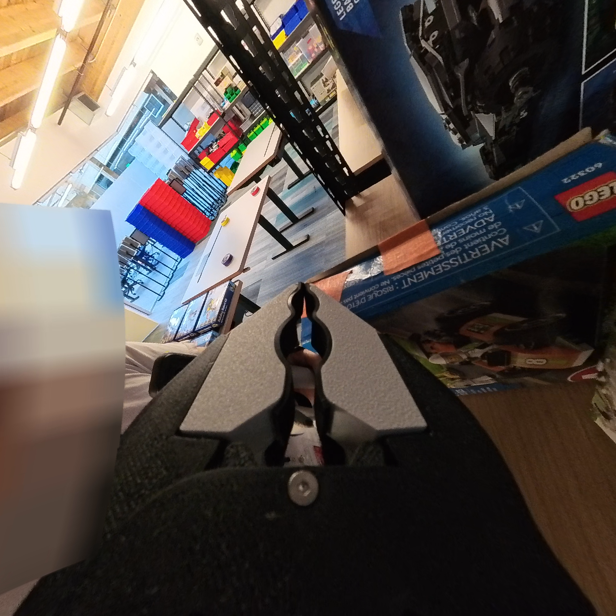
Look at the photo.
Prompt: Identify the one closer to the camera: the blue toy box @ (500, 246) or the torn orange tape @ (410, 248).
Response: The blue toy box sits closer.

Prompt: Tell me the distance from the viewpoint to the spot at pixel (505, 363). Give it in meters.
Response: Close to 0.160 meters.

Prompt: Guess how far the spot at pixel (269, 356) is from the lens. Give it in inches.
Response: Maybe 3.4 inches.

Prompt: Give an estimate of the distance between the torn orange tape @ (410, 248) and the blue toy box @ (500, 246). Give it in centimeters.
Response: Best guess: 3.5 centimeters.

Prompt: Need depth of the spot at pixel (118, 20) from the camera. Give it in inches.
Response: Its depth is about 173.0 inches.

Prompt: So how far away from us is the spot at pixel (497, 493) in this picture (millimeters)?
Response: It's roughly 53 millimeters from the lens.

